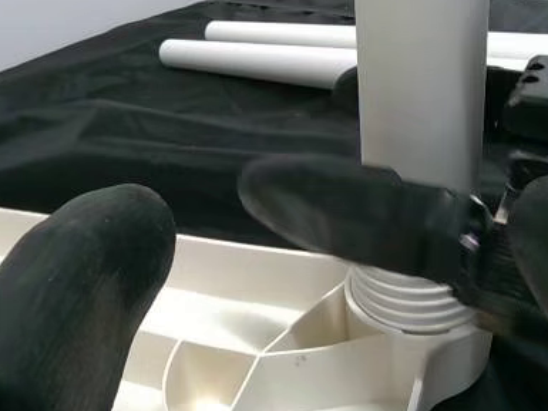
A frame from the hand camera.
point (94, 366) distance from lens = 7 cm
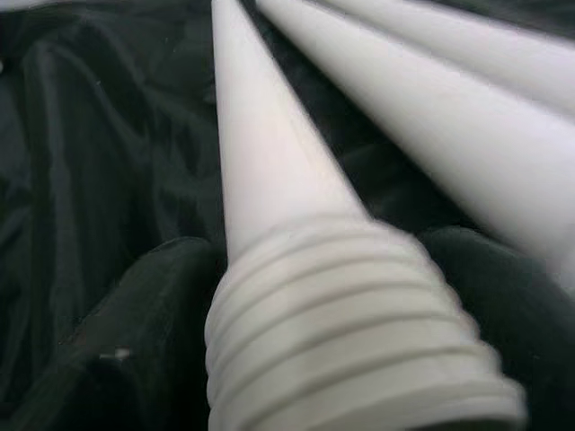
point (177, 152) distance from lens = 16 cm
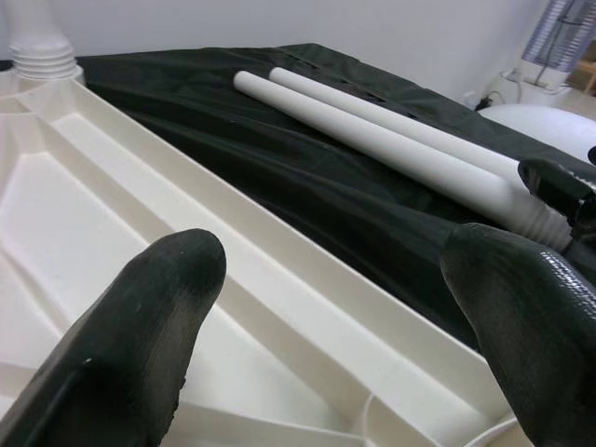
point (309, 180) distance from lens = 33 cm
